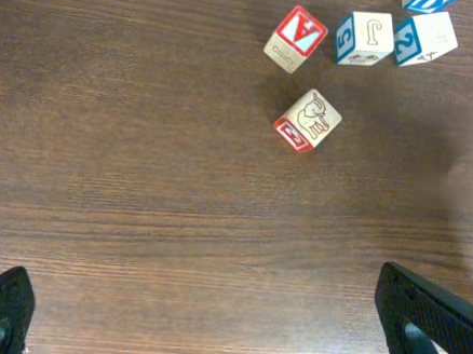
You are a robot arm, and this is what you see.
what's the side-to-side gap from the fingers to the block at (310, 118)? right 7.2 cm
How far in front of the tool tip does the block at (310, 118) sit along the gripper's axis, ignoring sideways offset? 16.0 cm
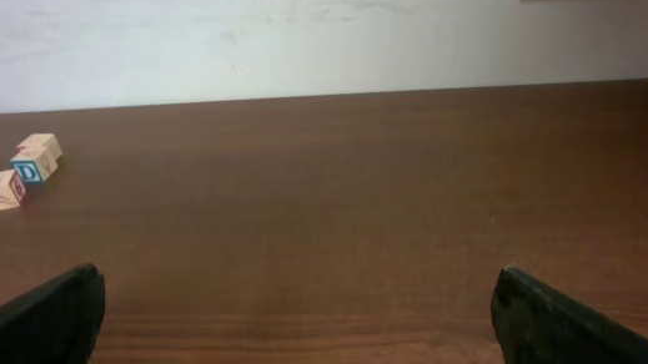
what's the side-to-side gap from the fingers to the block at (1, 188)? left 29.8 cm
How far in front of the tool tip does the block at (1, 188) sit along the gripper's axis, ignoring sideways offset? 27.2 cm
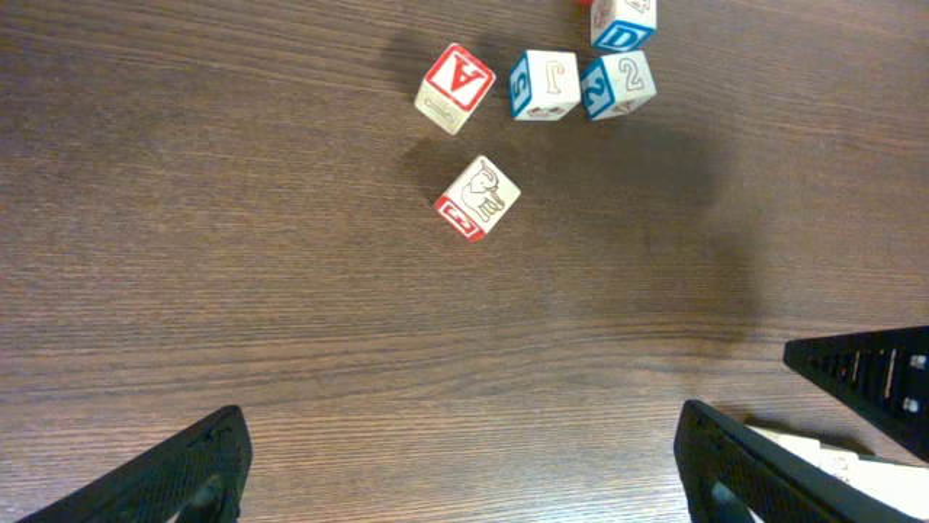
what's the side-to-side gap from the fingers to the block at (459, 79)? left 0.3 cm
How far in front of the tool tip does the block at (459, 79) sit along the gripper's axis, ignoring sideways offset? 19.6 cm
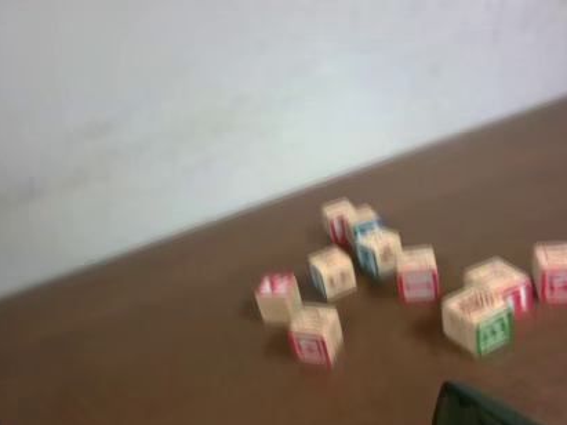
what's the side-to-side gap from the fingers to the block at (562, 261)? right 24.8 cm
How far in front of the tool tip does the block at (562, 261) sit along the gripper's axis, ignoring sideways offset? 21.3 cm
